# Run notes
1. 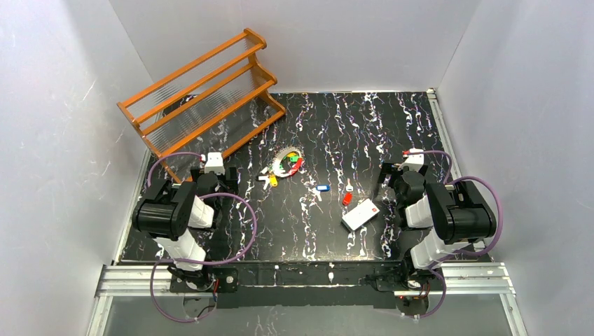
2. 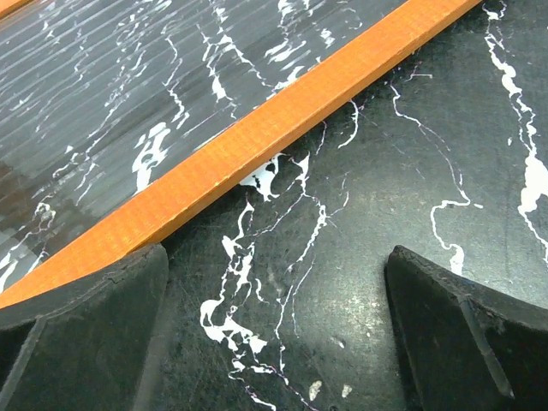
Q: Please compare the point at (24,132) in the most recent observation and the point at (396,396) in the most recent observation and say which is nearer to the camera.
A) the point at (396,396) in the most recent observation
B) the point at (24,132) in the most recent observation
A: A) the point at (396,396) in the most recent observation
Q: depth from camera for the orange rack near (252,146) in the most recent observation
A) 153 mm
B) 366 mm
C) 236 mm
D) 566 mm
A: A) 153 mm
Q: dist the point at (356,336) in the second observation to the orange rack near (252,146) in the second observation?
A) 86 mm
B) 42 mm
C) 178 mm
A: A) 86 mm
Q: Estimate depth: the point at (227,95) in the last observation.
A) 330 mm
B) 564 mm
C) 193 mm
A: C) 193 mm
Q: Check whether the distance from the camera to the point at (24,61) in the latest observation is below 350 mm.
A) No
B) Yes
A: B) Yes
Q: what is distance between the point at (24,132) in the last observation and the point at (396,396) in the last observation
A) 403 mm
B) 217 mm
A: B) 217 mm
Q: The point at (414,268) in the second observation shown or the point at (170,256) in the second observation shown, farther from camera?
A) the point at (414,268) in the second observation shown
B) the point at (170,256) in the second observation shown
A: B) the point at (170,256) in the second observation shown
